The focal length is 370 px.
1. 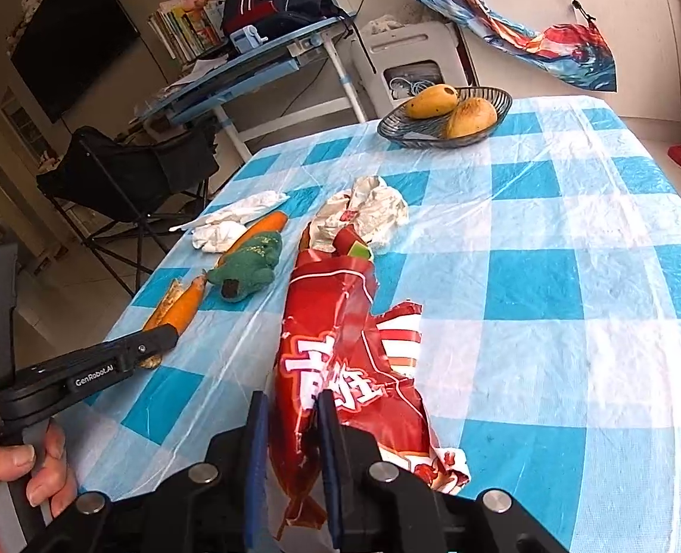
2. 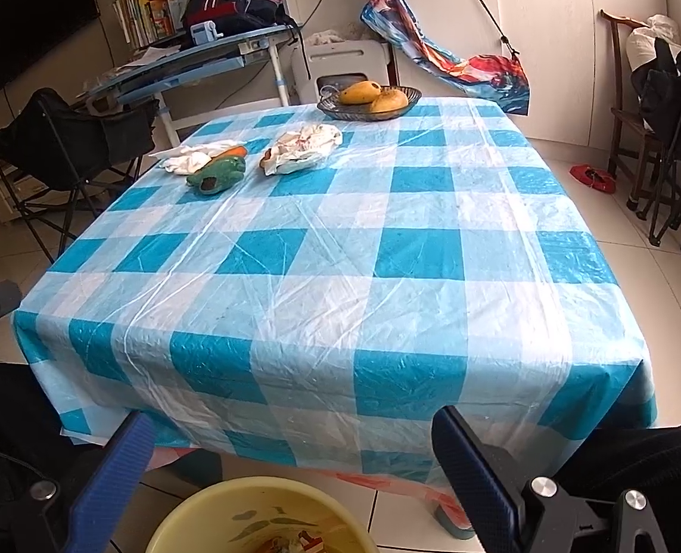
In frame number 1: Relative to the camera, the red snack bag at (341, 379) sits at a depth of 12.2 centimetres.
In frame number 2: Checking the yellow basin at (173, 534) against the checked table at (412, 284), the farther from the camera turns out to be the yellow basin.
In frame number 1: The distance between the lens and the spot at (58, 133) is 201.5 centimetres.
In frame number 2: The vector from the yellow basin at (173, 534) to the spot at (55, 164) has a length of 112.7 centimetres.
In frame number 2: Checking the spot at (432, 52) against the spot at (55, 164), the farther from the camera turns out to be the spot at (432, 52).
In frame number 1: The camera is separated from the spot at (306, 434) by 10.1 centimetres.
